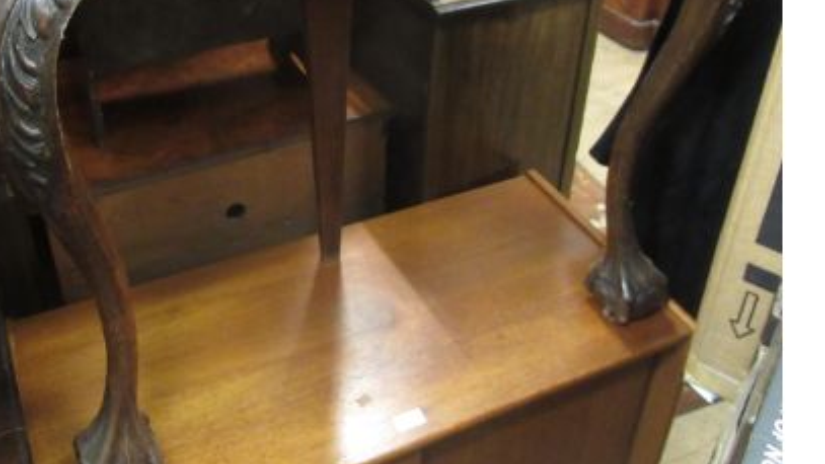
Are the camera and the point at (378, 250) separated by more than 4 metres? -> No.
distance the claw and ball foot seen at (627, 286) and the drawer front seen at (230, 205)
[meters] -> The claw and ball foot seen at (627, 286) and the drawer front seen at (230, 205) are 0.60 metres apart.
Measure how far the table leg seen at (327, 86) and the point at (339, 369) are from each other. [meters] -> Straight-line distance, the table leg seen at (327, 86) to the point at (339, 369): 0.35 metres.
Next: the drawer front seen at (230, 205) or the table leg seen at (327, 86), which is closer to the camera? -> Between the drawer front seen at (230, 205) and the table leg seen at (327, 86), the lens is nearest to the table leg.
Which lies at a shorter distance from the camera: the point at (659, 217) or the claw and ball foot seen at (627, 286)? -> In this photo, of the point at (659, 217) and the claw and ball foot seen at (627, 286), the one closer to the camera is the claw and ball foot seen at (627, 286).
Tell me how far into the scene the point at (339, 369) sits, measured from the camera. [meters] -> The camera is separated from the point at (339, 369) by 1.49 metres.
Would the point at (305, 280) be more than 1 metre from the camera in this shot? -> Yes.
